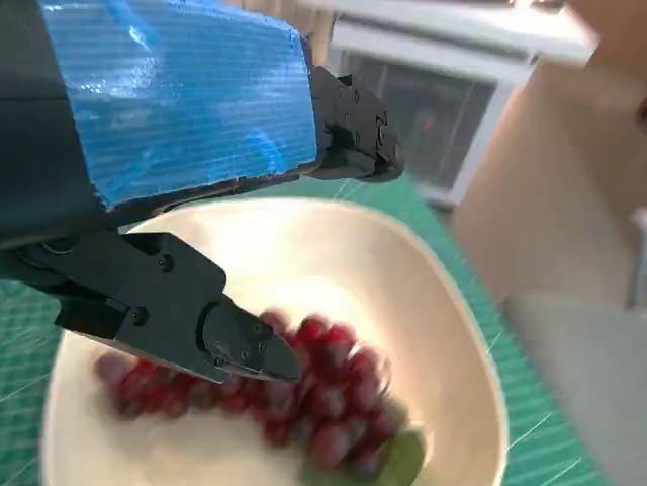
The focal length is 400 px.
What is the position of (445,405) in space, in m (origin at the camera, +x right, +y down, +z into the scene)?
(0.075, 0.097, 0.241)

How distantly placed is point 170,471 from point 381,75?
1453 millimetres

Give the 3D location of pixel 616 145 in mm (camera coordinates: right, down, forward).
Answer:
(1969, -671, 2628)

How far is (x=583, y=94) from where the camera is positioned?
3305 mm

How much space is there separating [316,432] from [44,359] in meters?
0.18

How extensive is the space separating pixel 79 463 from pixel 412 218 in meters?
0.33

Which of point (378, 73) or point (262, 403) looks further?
point (378, 73)

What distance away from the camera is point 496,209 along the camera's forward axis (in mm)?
1884

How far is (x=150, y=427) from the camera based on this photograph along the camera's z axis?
0.725 ft

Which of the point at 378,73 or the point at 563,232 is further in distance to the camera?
the point at 563,232

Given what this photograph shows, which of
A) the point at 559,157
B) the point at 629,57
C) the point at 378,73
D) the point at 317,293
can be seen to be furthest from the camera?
the point at 629,57

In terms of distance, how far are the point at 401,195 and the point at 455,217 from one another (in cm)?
145.6

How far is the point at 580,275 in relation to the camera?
160.4cm

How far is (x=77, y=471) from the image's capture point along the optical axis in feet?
0.56

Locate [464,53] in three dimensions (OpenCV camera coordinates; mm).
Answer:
(384, -519, 1062)

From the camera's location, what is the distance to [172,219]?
0.27 m

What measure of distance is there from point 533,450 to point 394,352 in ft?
0.34

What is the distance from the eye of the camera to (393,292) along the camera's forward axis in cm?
30.0

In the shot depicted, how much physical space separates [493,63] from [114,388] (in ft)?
3.88

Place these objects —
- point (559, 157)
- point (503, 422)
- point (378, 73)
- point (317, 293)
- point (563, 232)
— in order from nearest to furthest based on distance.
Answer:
point (503, 422), point (317, 293), point (378, 73), point (563, 232), point (559, 157)

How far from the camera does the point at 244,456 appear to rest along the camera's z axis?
0.735 feet

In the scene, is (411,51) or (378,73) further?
(378,73)

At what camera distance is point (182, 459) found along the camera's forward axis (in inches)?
8.49
